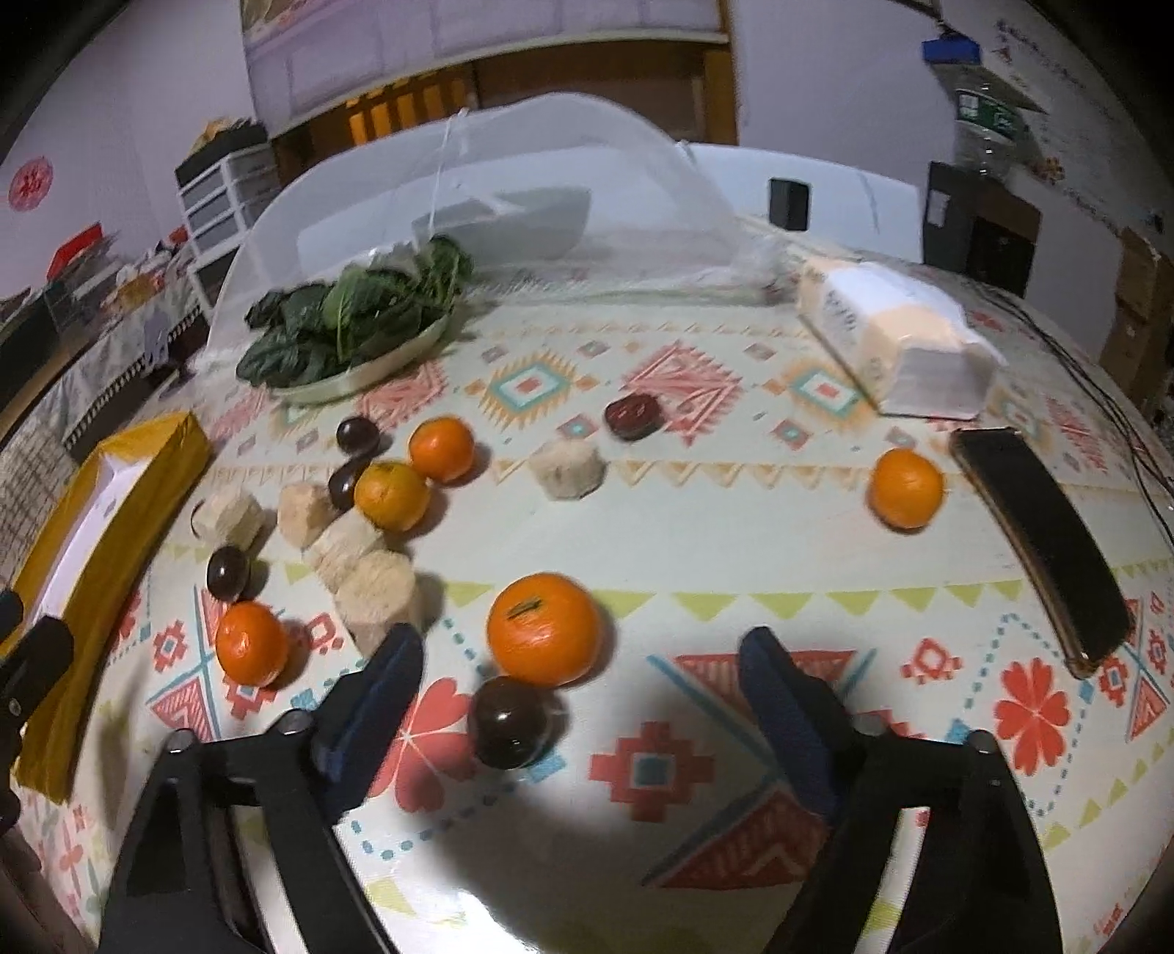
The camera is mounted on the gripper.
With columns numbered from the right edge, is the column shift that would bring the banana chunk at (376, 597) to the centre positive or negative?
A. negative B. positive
A
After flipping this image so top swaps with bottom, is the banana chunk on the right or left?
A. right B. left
B
